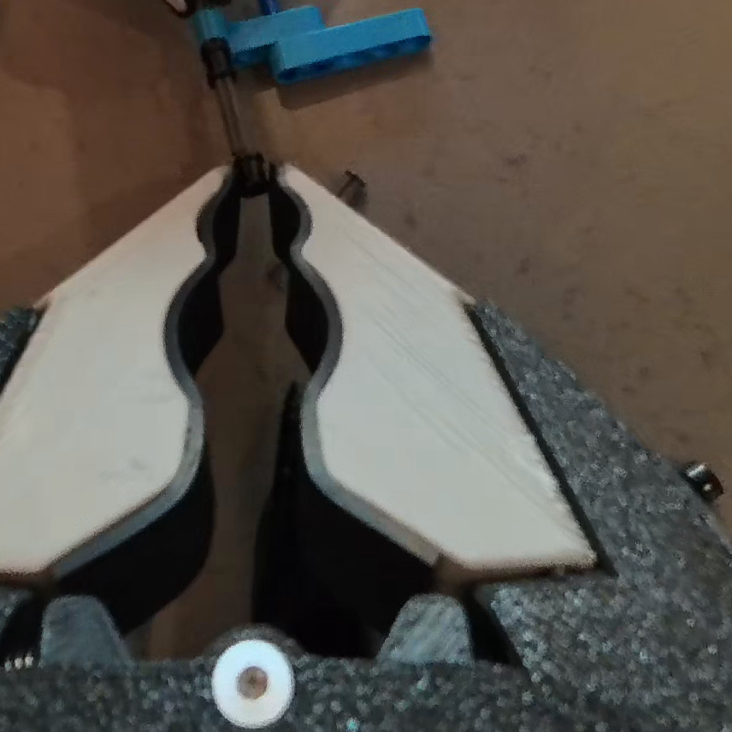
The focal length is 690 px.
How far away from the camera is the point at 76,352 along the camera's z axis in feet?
0.273

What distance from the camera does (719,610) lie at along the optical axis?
7.0 cm

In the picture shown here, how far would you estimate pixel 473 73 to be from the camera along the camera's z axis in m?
0.165

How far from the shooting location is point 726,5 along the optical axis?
16.8 cm

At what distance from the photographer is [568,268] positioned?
160 millimetres

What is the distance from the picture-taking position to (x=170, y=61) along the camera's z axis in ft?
0.533
